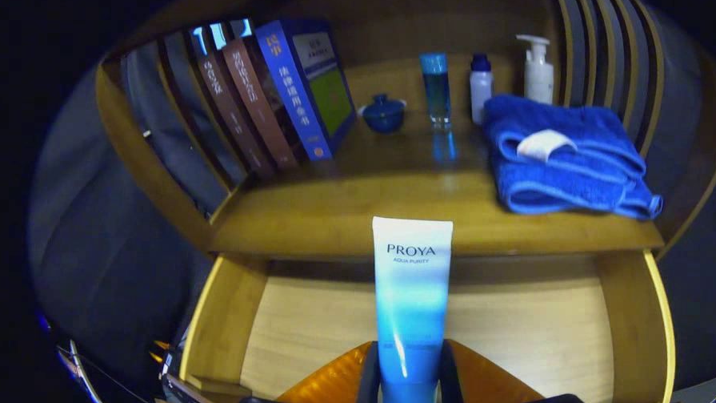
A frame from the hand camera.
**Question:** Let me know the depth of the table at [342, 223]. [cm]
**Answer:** 26

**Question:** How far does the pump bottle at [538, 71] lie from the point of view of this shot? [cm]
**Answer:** 25

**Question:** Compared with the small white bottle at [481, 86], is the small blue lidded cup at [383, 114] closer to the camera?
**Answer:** no

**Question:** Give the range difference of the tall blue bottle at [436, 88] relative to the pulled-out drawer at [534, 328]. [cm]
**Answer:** 14

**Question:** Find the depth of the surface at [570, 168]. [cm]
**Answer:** 17

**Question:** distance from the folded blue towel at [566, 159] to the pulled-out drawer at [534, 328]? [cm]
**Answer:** 20

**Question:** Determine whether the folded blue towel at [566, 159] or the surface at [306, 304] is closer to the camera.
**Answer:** folded blue towel at [566, 159]

